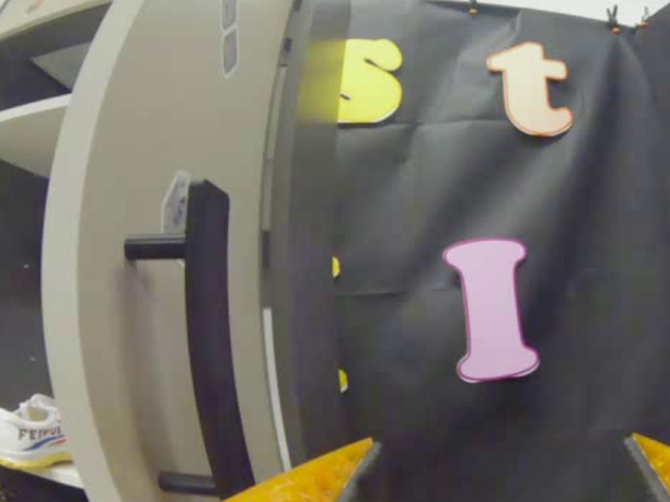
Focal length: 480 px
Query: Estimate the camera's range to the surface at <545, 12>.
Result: 98.6 centimeters
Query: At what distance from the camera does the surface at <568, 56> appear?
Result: 94.5 centimeters
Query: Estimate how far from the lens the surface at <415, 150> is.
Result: 93.0 centimeters
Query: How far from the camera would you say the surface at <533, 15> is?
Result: 98.7 centimeters
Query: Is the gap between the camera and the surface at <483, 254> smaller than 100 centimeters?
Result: yes
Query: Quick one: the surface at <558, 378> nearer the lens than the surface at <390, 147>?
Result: yes
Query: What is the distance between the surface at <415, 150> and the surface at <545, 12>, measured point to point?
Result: 60.5 centimeters
